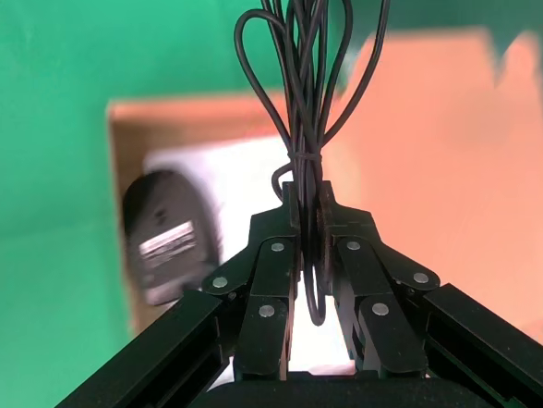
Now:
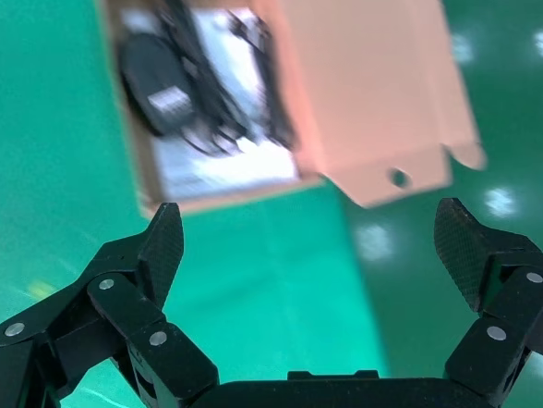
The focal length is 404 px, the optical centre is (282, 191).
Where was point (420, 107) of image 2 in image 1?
[513, 275]
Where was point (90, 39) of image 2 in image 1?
[89, 178]
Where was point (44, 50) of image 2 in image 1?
[23, 200]
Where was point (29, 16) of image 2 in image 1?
[5, 151]
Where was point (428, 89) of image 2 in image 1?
[523, 248]
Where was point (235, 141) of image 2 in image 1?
hidden
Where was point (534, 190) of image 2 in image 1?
out of view
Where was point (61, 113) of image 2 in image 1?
[40, 290]
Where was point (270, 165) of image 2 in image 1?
[313, 342]
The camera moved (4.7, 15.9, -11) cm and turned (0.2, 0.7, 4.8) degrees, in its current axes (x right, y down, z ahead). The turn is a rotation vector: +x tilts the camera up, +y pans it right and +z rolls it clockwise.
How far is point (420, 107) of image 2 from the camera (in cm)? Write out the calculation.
In image 1: (513, 275)
Lens distortion: small
Corrected for the turn = (513, 275) rotated by (-0.2, -0.7, -4.8) degrees = (513, 257)
Parallax in y = 257 - 107 = 150 px
Pixels from centre = 257 - 191 = 66 px
Depth = (focal length × move down - pixels from centre × move ahead) / parallax = (404 × 15.9 - 66 × (-11)) / 150 = (6423.6 - (-726)) / 150 = 7149.6 / 150 = 47.7 cm
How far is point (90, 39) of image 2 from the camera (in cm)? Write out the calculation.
In image 1: (89, 178)
Lens distortion: small
Corrected for the turn = (89, 178) rotated by (-0.2, -0.7, -4.8) degrees = (83, 196)
Parallax in y = 196 - 39 = 157 px
Pixels from centre = 196 - 191 = 5 px
Depth = (focal length × move down - pixels from centre × move ahead) / parallax = (404 × 15.9 - 5 × (-11)) / 157 = (6423.6 - (-55)) / 157 = 6478.6 / 157 = 41.3 cm
